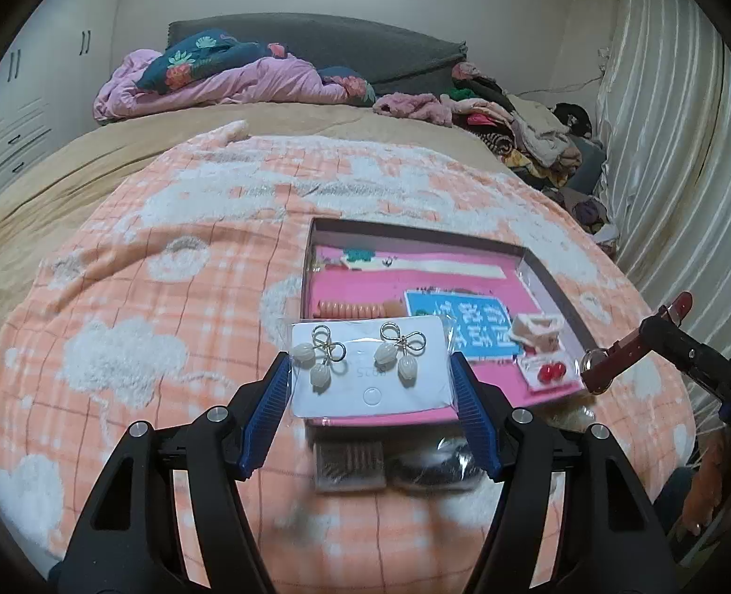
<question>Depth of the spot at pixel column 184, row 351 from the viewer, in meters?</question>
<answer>It's about 0.197 m away.</answer>
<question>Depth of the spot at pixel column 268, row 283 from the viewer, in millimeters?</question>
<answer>268 mm.</answer>
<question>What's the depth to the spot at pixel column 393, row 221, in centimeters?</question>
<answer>Its depth is about 40.7 cm.</answer>
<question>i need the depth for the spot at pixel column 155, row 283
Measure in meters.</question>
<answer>I'd say 0.240 m.</answer>
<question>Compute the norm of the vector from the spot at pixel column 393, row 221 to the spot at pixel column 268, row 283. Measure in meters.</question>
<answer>Around 0.216 m.</answer>
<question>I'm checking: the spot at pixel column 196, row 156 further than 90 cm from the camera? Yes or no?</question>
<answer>no</answer>
